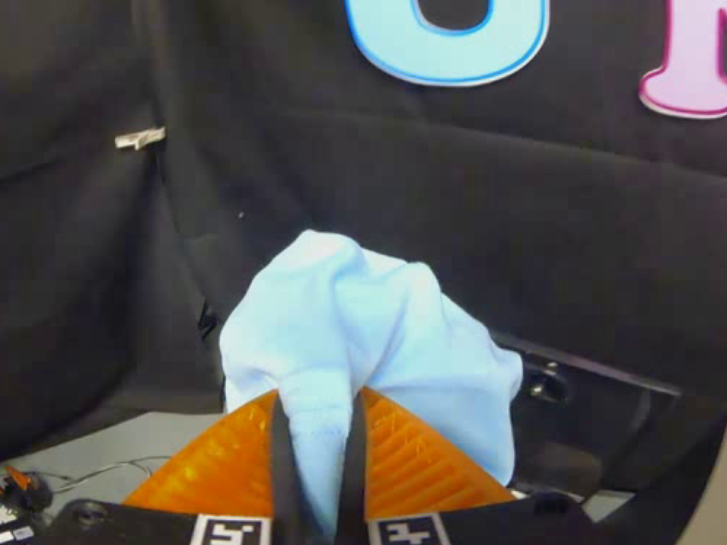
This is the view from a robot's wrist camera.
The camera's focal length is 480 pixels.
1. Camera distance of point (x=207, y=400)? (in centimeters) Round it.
roughly 127 cm
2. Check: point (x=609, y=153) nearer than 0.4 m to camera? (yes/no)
no
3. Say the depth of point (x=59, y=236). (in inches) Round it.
roughly 33 in
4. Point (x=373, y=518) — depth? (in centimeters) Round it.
roughly 8 cm
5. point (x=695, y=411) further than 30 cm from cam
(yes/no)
yes
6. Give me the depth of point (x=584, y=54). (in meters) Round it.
roughly 0.45 m
